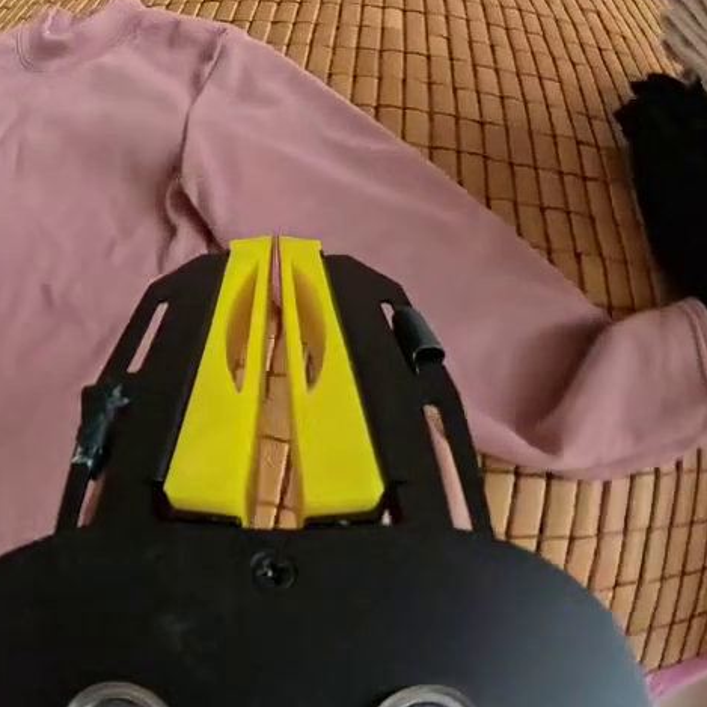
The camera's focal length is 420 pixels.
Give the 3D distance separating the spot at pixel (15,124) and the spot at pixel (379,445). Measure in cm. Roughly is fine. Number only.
53
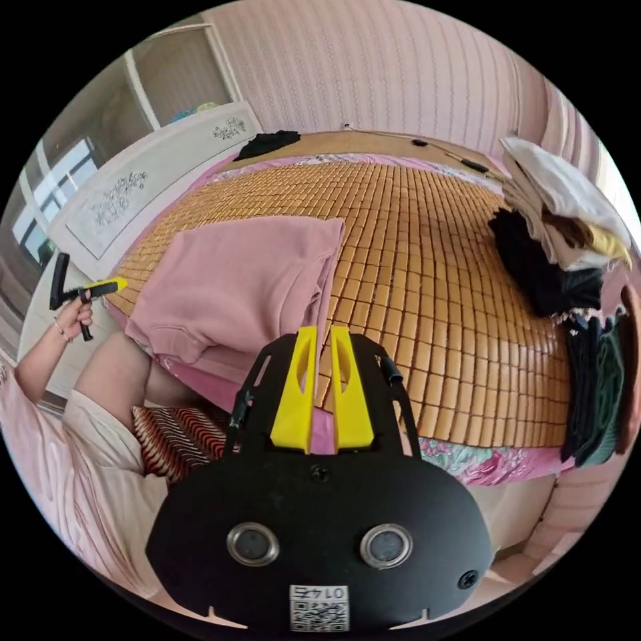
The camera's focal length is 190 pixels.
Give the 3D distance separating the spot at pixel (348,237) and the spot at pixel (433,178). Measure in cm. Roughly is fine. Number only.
55
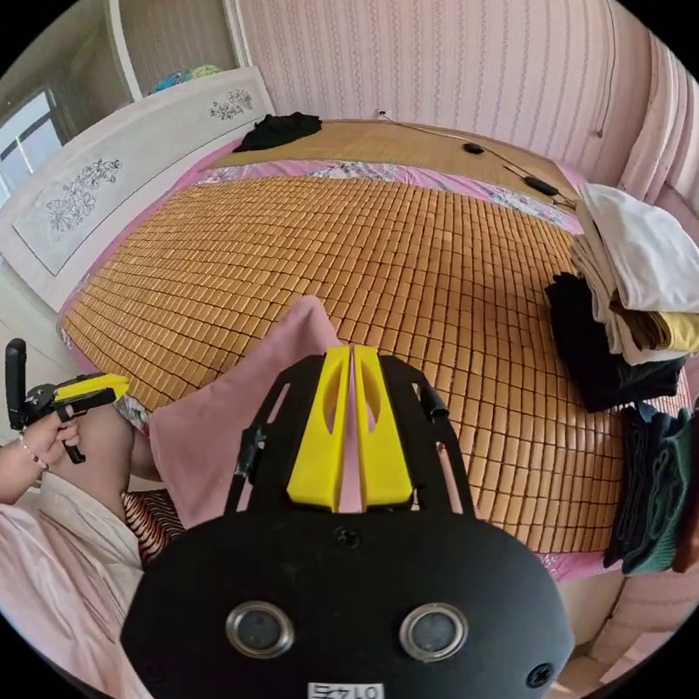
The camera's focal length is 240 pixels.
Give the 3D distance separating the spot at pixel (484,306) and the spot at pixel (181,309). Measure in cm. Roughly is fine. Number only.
69
